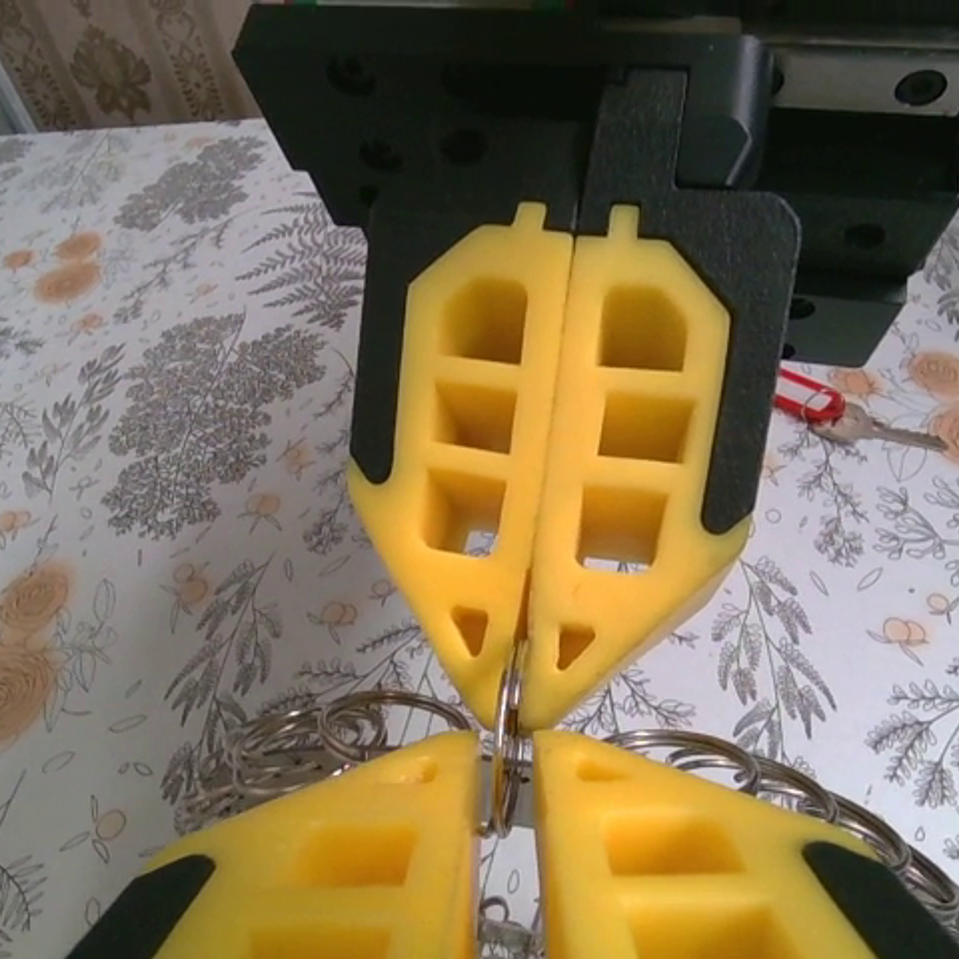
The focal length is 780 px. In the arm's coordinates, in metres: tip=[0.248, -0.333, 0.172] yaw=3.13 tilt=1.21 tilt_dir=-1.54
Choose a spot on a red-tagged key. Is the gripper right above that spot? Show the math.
Red-tagged key: at (810, 396)
Spot straight below the gripper: below the picture
Error right in the picture ~ 0.121 m
Error up in the picture ~ 0.223 m
Picture right, in the arm's axes = (cos(yaw), sin(yaw)) = (cos(3.13), sin(3.13)) = (-1.000, 0.012)
Picture up, in the arm's axes = (-sin(yaw), cos(yaw)) = (-0.012, -1.000)
Move = error right * picture right + error up * picture up = 0.121 * (-1.000, 0.012) + 0.223 * (-0.012, -1.000) = (-0.124, -0.222) m
New position = tip + move = (0.248, -0.333) + (-0.124, -0.222) = (0.124, -0.555) m
Distance to move = sqrt((-0.124)**2 + (-0.222)**2) = 0.254 m
Lined up (within 0.02 m)? 0.254 >= 0.02, so no
